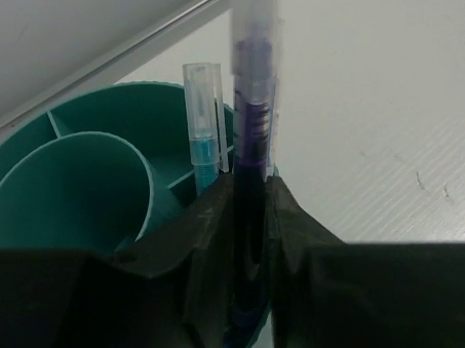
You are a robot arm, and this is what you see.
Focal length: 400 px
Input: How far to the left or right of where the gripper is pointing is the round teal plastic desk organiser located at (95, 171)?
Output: Left by 6.6 cm
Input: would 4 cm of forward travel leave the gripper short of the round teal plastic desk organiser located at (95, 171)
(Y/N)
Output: N
